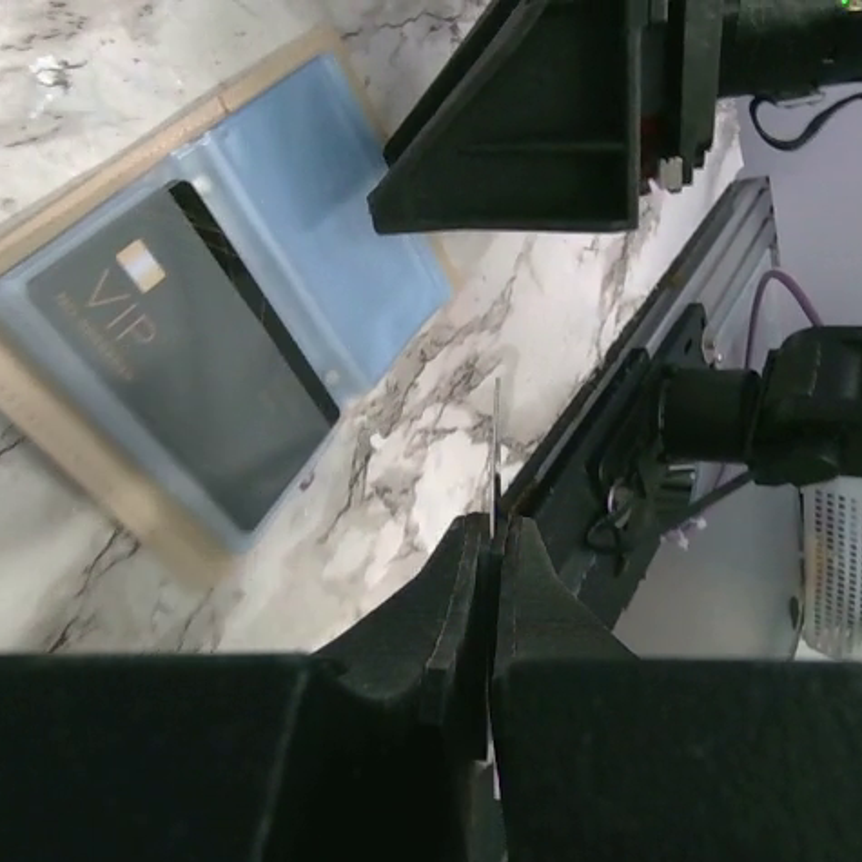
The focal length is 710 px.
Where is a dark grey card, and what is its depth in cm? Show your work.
Location: (156, 303)
Edge pixels: (98, 231), (303, 464)
Apparent span = √((303 − 98)² + (464 − 231)²) = 310 px
True span ≈ 8.5 cm
Depth = focal length × true span / apparent span = 710 × 8.5 / 310 = 19.5 cm
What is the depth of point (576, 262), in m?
0.390
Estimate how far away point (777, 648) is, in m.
0.833
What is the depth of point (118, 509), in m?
0.185
